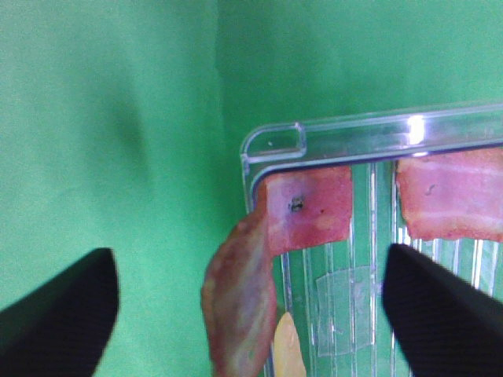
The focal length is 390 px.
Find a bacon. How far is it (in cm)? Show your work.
Location: (451, 192)
Endpoints: (449, 153), (449, 239)
Size in pixels = 239 - 153 = 86 px
True size: about 4.2 cm
Depth = focal length * true size / size in pixels = 390 * 4.2 / 86 = 19.0 cm
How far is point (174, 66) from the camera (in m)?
0.164
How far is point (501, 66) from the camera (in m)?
0.177
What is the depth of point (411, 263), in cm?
10.5
